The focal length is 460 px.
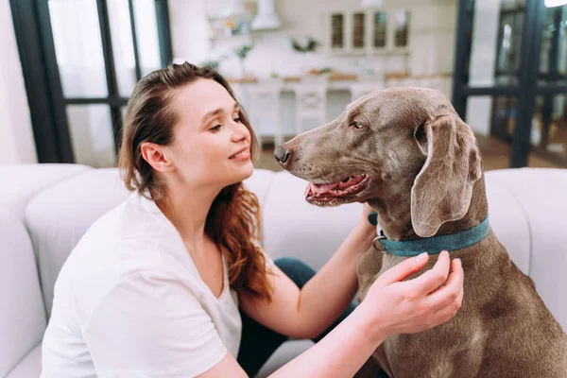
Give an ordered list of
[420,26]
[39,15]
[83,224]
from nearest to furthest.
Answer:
1. [83,224]
2. [39,15]
3. [420,26]

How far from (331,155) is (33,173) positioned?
52.5 inches

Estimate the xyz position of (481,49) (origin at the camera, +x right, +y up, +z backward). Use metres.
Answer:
(1.57, 1.11, -3.65)

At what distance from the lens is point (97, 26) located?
3.70 metres

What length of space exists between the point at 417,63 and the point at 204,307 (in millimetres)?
6917

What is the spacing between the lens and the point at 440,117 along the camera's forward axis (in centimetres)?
93

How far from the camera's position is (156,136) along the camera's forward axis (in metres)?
1.13

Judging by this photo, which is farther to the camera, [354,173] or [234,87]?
[234,87]

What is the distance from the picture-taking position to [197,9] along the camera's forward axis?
6973 millimetres

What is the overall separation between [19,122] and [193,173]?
2.75m

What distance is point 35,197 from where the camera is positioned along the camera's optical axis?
1647mm

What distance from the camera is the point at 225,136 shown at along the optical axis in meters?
1.12

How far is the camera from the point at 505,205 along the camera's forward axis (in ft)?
5.14

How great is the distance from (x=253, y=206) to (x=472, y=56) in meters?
2.53

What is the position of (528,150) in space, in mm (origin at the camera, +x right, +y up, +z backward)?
(1812, 283, -3398)

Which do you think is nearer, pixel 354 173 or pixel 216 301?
pixel 354 173

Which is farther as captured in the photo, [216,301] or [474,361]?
[216,301]

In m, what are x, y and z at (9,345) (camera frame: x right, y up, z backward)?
(-0.82, -0.47, -1.38)

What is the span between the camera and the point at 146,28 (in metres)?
4.96

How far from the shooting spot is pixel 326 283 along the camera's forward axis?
1354 millimetres

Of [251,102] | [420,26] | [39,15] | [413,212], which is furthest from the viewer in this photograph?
[420,26]

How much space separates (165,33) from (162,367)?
5.09m

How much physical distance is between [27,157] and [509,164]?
3643 millimetres
